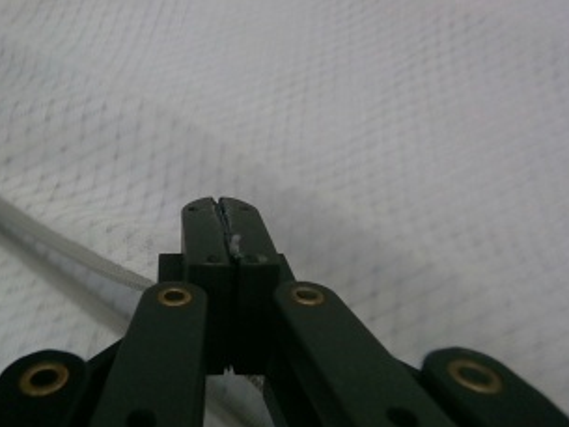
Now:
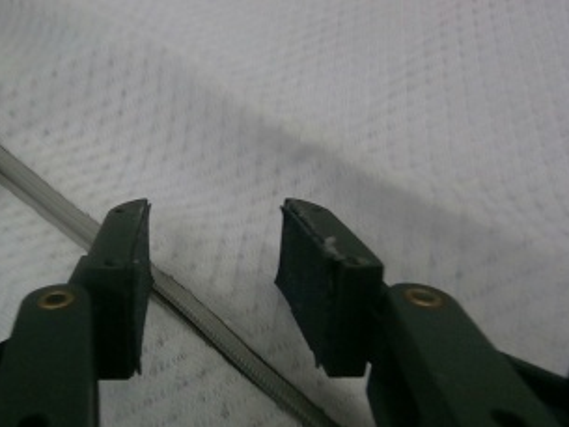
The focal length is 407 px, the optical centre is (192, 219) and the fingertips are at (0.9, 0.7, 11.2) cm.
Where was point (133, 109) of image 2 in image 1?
[112, 144]
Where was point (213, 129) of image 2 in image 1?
[193, 166]
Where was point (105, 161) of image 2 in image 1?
[86, 196]
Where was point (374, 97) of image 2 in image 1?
[352, 134]
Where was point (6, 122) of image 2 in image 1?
out of view
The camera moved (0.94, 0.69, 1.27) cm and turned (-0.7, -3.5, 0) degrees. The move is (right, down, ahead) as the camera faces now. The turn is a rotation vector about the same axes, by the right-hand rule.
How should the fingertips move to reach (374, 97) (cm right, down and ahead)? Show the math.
Match in image 1: (352, 134)
Lens distortion: small
Corrected for the turn = (352, 134) rotated by (0.7, 3.5, 0) degrees = (382, 126)
Parallax in y = 126 - 97 = 29 px
Pixels from centre = 126 - 219 = -93 px
Depth = (focal length * move down - pixels from centre * move ahead) / parallax = (407 * 0.69 - (-93) * 1.27) / 29 = (280.83 - (-118.11)) / 29 = 398.94 / 29 = 13.8 cm
Right of the camera = (x - centre x) * depth / focal length = (374 - 192) * 13.8 / 407 = 6.2 cm
Down from the camera = (y - centre y) * depth / focal length = (97 - 219) * 13.8 / 407 = -4.1 cm
Offset = (right, down, depth) - fingertips = (6.2, -4.1, 13.8) - (0.9, 0.7, 11.2) = (5.3, -4.8, 2.6) cm
Would the fingertips close on that exact spot? no
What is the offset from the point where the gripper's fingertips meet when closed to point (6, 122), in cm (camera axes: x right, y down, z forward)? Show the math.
Match in image 1: out of view, so can't triangulate
Estimated depth ≈ 15.4 cm
Right of the camera = (x - centre x) * depth / focal length = (6 - 192) * 15.4 / 407 = -7.0 cm
Down from the camera = (y - centre y) * depth / focal length = (122 - 219) * 15.4 / 407 = -3.7 cm
Offset = (right, down, depth) - fingertips = (-7.0, -3.7, 15.4) - (0.9, 0.7, 11.2) = (-7.9, -4.4, 4.2) cm
Would the fingertips close on that exact spot? no
